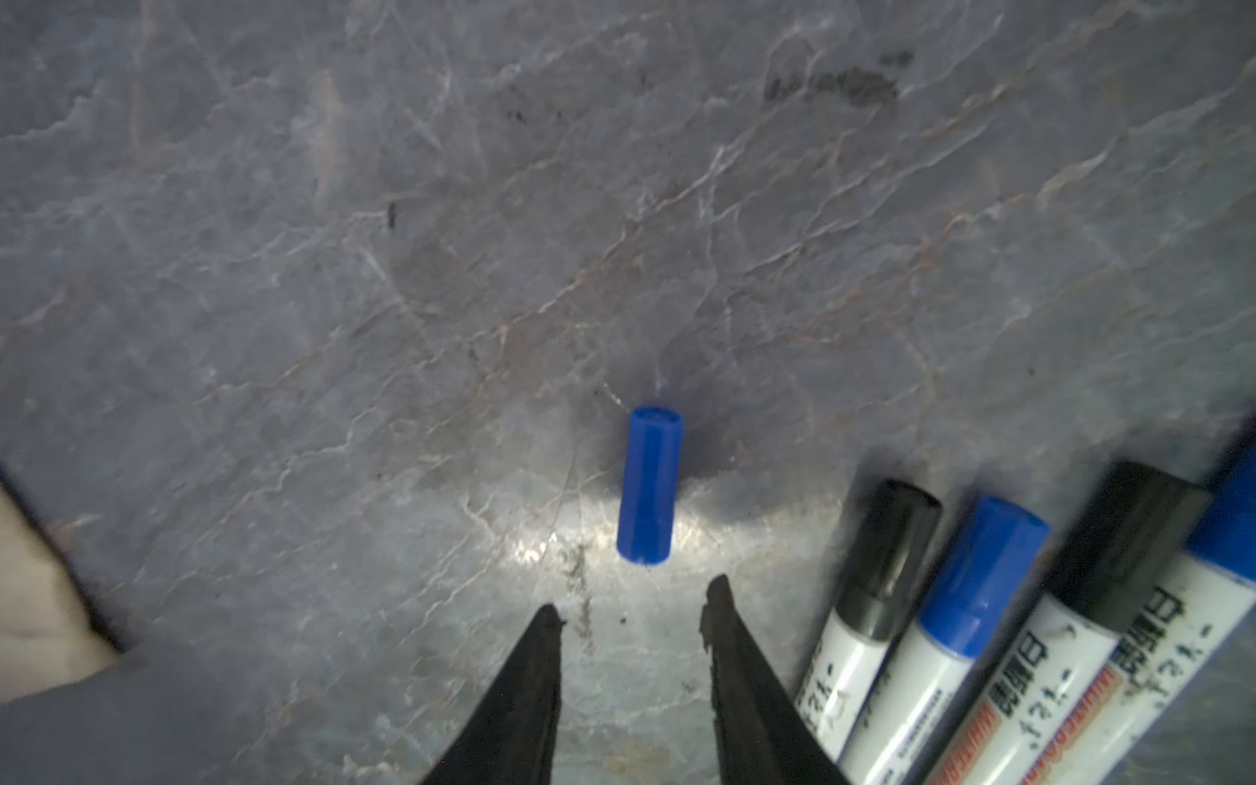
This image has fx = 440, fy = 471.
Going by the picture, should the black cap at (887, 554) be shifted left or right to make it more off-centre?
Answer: right
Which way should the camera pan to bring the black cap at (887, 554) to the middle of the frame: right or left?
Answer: right
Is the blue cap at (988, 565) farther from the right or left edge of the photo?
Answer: left
